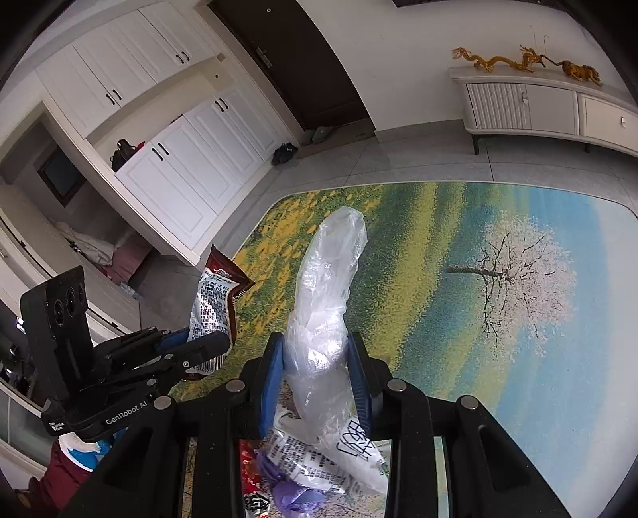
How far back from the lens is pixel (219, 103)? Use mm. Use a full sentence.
The range from the camera to pixel (219, 103) is 1603 millimeters.
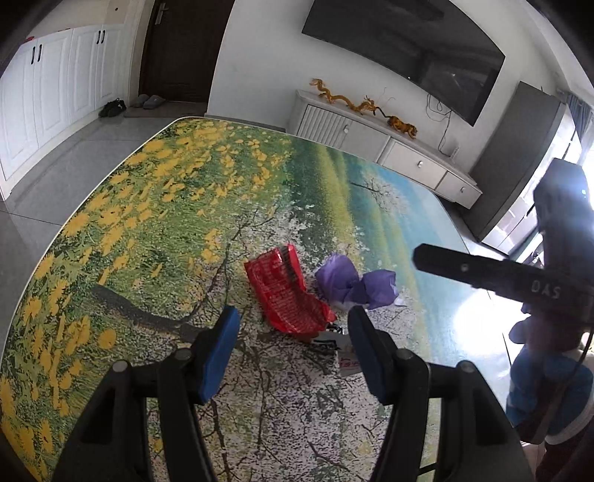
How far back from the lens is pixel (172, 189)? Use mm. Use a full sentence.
The range from the camera to pixel (172, 189) is 215 millimeters.
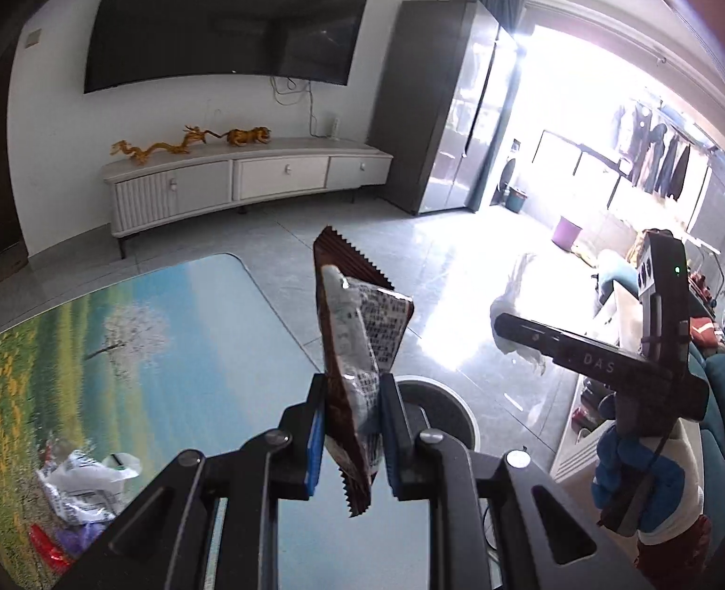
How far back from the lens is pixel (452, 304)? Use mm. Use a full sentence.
The range from the camera to pixel (452, 304) is 1298 millimeters.
